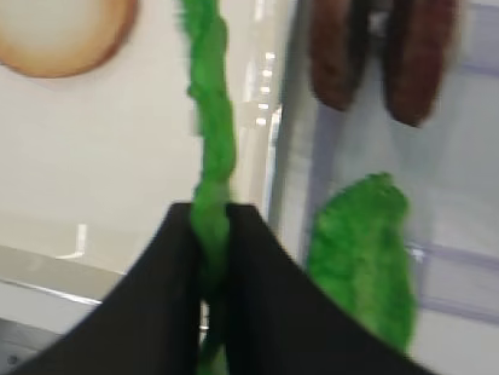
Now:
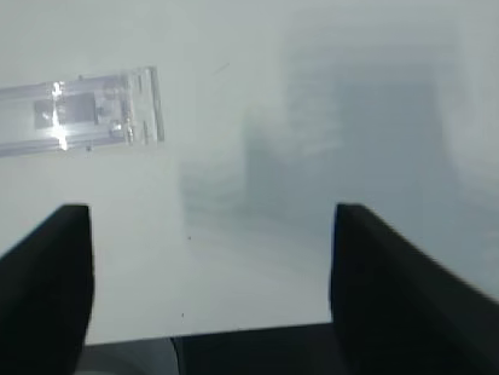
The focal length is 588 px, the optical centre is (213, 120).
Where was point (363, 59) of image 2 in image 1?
out of view
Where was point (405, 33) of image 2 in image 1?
out of view
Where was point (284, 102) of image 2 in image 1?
out of view
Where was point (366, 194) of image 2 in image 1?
out of view
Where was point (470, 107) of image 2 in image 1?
out of view
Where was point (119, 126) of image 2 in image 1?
out of view
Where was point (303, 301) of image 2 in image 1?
out of view
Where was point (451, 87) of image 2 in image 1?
out of view
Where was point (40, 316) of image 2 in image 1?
on the gripper
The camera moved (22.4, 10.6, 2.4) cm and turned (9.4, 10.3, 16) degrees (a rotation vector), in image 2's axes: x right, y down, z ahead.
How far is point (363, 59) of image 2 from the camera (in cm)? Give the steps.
Match in image 1: out of view, so can't triangulate
Depth by eye: about 29.8 cm
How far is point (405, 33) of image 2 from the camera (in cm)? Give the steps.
Match in image 1: out of view, so can't triangulate
Depth by eye: about 29.9 cm
